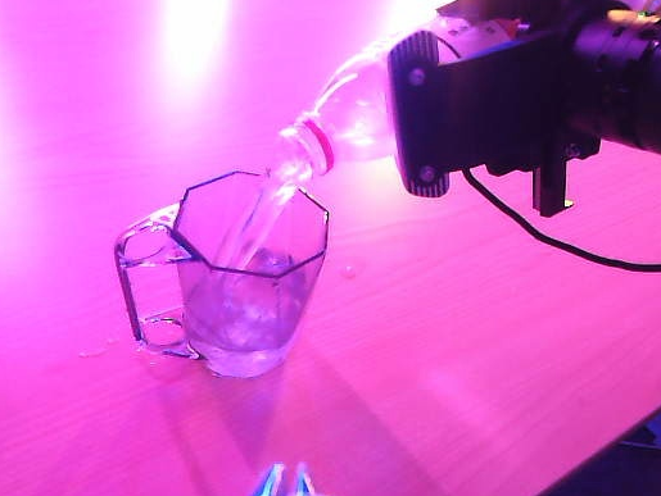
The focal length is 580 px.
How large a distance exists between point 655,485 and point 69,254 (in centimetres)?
146.6

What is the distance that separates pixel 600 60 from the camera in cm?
25.9

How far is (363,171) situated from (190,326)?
0.863ft

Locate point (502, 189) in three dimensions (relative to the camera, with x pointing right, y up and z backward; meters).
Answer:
(0.164, 0.056, -0.554)

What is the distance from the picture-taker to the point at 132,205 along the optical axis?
45.0cm

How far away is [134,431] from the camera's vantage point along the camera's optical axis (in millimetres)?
321

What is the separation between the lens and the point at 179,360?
0.358 metres

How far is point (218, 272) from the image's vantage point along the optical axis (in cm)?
28.0

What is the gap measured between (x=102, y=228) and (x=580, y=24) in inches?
13.15

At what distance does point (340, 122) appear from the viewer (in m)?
0.301

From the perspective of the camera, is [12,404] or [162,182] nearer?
[12,404]

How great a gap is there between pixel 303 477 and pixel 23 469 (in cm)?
14.2

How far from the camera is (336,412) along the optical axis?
0.350 metres

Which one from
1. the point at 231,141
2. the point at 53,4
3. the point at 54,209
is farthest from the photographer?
the point at 53,4

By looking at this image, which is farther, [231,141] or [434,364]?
[231,141]

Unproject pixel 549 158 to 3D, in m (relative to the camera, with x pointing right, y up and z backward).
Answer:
(0.114, 0.047, -0.302)

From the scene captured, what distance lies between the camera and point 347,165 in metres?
0.537

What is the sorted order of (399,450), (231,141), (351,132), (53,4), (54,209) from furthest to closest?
(53,4)
(231,141)
(54,209)
(399,450)
(351,132)

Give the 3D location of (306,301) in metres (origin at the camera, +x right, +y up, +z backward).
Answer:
(-0.014, -0.031, -0.331)

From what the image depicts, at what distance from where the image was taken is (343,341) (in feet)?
1.278

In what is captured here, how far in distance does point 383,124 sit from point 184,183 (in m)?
0.234

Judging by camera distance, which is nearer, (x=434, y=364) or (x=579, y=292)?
(x=434, y=364)

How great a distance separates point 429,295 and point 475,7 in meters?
0.212
